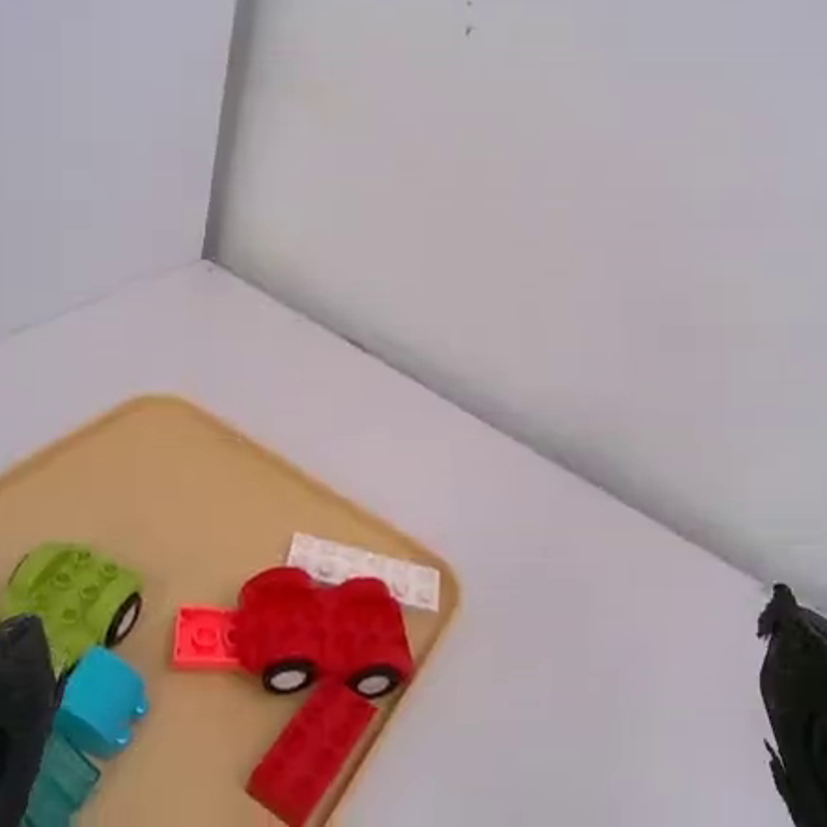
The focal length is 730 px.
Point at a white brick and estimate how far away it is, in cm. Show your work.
Location: (364, 566)
Endpoints: (287, 551), (439, 592)
Span in pixels = √((439 - 287)² + (592 - 551)²) = 157 px
True span ≈ 9.7 cm
Distance = focal length × true span / span in pixels = 730 × 9.7 / 157 = 45.1 cm
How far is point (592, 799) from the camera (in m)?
0.39
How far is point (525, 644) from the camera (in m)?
0.46
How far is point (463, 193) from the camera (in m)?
0.59
